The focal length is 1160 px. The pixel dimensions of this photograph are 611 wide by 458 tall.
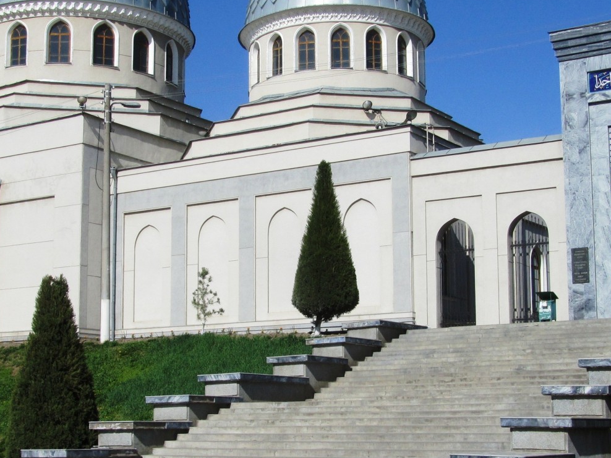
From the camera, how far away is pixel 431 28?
31.2 meters

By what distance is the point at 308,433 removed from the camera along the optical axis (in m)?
13.4

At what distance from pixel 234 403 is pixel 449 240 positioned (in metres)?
10.8

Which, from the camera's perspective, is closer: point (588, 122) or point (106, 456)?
point (106, 456)

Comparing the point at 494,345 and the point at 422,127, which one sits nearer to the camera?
the point at 494,345

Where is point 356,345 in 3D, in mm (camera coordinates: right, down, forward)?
(730, 1667, 16750)

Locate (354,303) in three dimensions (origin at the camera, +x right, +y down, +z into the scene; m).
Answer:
(0.90, 1.37, 21.33)

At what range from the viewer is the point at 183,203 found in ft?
87.6

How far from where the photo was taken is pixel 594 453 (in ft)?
36.8

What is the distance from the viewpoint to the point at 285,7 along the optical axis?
2991 cm

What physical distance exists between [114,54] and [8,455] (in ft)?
59.4

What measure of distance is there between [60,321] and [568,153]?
9778 millimetres

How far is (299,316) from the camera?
960 inches

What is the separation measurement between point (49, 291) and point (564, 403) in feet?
22.5

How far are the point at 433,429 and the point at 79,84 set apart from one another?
64.0ft

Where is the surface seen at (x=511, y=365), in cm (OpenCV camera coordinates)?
(263, 175, 1501)

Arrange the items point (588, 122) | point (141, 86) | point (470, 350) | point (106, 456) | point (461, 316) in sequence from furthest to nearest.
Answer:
point (141, 86) > point (461, 316) > point (588, 122) > point (470, 350) > point (106, 456)

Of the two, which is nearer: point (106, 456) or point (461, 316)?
point (106, 456)

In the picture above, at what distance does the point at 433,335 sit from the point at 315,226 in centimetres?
429

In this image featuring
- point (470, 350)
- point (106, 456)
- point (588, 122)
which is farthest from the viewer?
point (588, 122)

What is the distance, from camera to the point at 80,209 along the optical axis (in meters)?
26.5

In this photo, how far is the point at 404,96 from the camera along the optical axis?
29.0m

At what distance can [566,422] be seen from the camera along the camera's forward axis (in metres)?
10.8
